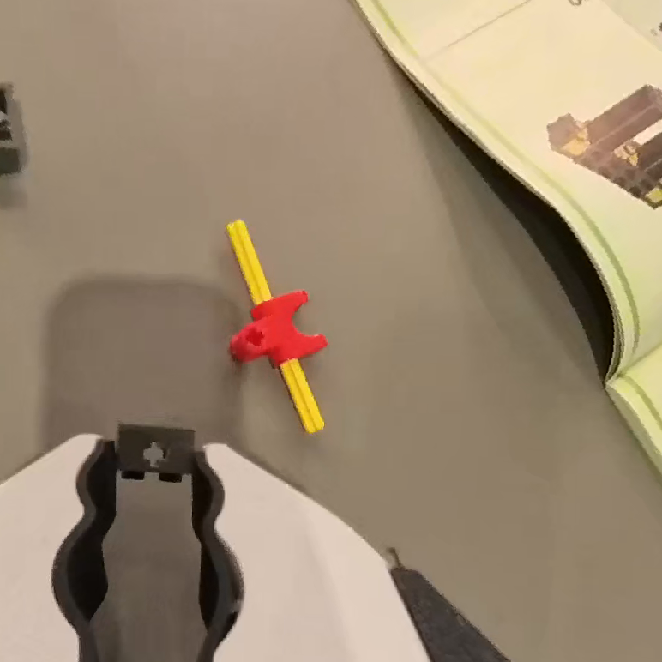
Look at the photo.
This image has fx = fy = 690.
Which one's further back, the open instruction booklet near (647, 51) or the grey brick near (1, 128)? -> open instruction booklet
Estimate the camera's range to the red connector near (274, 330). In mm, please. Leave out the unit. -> 177
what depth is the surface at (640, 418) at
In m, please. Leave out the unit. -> 0.226
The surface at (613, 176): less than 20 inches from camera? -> Yep.
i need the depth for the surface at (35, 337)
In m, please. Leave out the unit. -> 0.156
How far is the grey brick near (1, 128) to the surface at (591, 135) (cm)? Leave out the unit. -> 16.1
